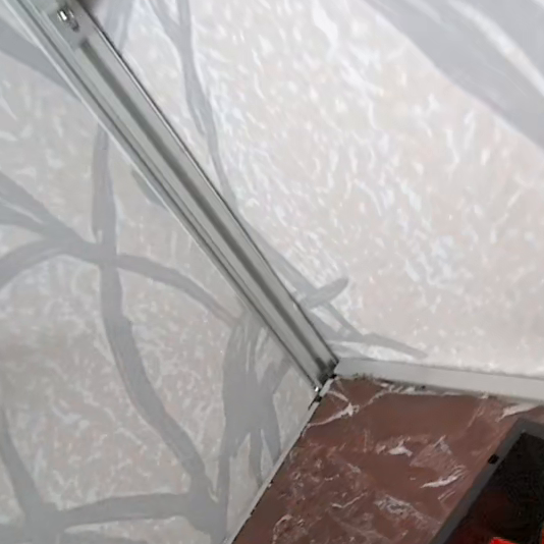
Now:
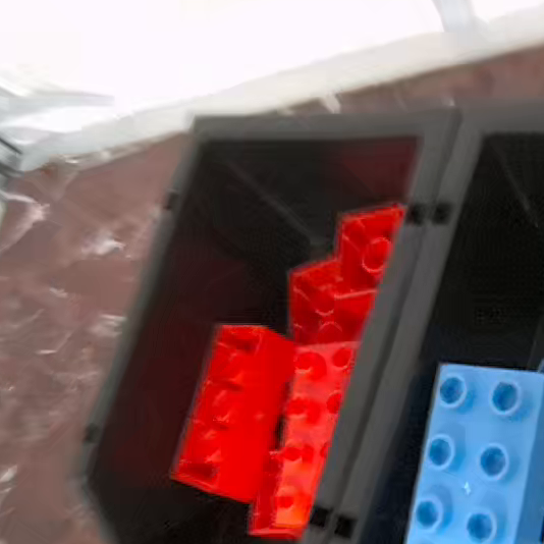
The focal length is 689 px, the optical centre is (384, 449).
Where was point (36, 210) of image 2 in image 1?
[348, 407]
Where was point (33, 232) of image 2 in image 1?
[342, 421]
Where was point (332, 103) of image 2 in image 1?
out of view
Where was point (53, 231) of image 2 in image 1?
[360, 426]
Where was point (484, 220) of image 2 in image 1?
out of view
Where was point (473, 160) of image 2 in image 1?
out of view
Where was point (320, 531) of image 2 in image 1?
out of view
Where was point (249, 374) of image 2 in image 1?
out of view
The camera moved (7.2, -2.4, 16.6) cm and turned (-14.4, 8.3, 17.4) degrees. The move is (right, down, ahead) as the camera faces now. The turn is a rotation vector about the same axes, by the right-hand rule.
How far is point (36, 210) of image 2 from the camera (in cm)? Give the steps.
Same point in image 1: (348, 407)
Lens distortion: small, but non-square pixels can throw off triangulation
Depth ≈ 46.8 cm
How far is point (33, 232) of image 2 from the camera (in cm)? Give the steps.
Same point in image 1: (342, 421)
Lens distortion: small, but non-square pixels can throw off triangulation
Depth ≈ 46.3 cm
